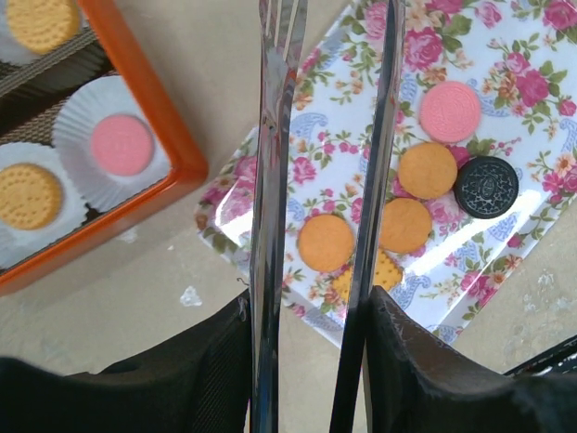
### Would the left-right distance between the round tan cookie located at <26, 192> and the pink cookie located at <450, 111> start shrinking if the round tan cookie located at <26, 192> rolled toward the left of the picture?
no

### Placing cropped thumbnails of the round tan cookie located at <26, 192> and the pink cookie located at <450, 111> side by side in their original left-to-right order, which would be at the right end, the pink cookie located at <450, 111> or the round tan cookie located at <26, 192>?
the pink cookie

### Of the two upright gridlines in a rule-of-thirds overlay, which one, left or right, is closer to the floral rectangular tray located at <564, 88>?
right

